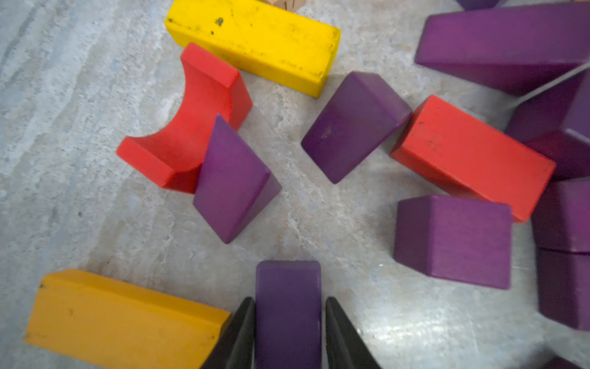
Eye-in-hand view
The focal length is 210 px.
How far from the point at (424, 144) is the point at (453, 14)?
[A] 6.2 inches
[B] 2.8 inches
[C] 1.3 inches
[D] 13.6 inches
B
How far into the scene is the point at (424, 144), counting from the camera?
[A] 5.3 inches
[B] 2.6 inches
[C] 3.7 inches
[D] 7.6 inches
C
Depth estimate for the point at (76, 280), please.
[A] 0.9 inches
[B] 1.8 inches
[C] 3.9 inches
C
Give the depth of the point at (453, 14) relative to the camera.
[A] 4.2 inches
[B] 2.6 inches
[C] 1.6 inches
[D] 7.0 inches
A
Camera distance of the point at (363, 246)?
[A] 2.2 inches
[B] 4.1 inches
B
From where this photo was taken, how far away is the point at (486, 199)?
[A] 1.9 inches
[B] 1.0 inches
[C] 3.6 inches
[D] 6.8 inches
C
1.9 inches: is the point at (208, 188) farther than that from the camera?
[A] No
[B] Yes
B
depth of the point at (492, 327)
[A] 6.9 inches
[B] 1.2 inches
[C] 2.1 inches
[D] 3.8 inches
D
